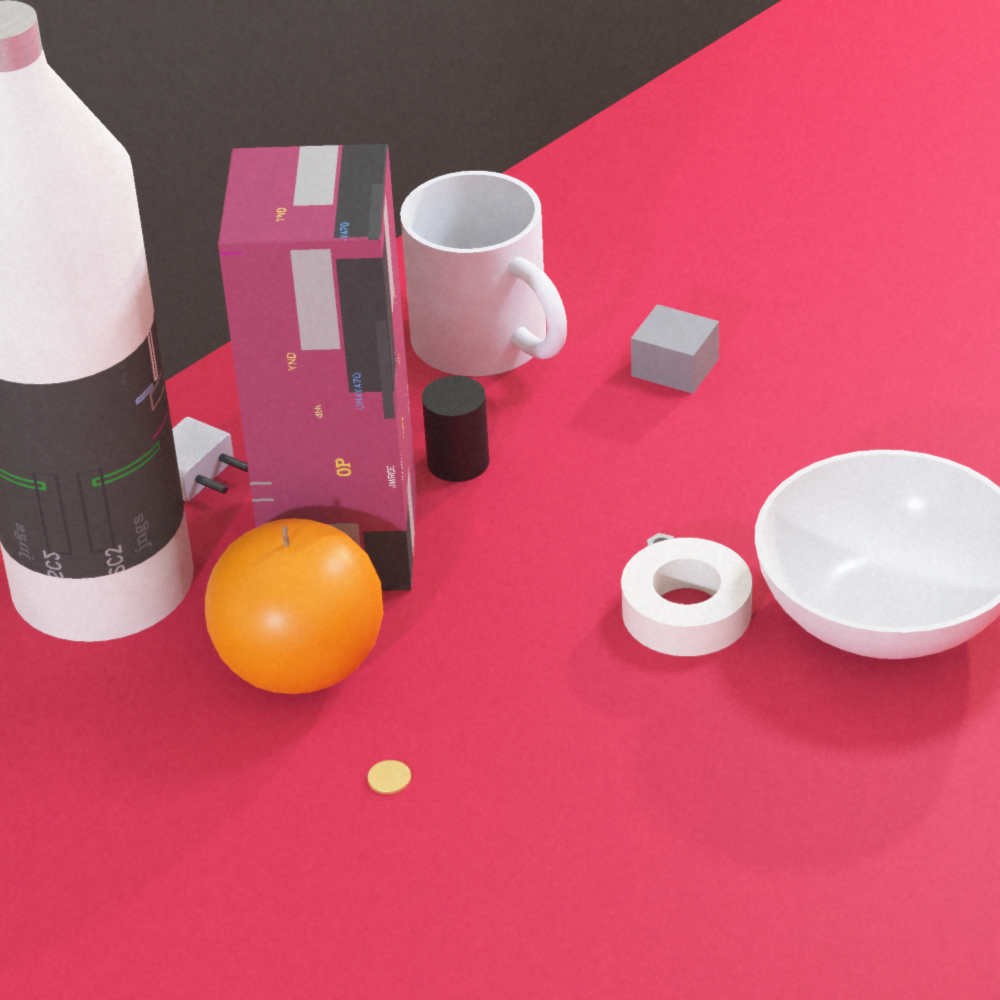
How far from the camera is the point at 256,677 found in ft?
4.19

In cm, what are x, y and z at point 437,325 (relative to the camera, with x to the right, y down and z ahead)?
(-3.2, -9.0, 146.3)

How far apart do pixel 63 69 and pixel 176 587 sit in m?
0.54

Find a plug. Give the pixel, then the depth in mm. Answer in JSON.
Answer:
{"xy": [202, 456], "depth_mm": 1409}

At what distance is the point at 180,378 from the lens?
148.7 cm

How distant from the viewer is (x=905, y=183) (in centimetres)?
159.2

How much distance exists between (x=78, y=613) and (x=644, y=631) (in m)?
0.26

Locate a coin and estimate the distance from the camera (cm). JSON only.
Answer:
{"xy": [389, 777], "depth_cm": 126.2}

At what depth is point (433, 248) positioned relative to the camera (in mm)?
1431

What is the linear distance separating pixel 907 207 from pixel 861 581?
31.1 centimetres

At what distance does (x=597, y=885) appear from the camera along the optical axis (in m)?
1.21

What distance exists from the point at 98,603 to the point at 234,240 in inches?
7.94

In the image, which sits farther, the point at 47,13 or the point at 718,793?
the point at 47,13

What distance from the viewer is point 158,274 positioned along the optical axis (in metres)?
1.92

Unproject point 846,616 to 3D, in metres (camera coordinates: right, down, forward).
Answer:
(0.161, 0.054, 1.324)

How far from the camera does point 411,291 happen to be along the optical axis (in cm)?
146.8

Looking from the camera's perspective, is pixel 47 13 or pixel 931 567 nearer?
pixel 931 567

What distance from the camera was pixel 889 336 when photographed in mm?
1488

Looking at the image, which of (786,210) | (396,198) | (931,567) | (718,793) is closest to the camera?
(718,793)
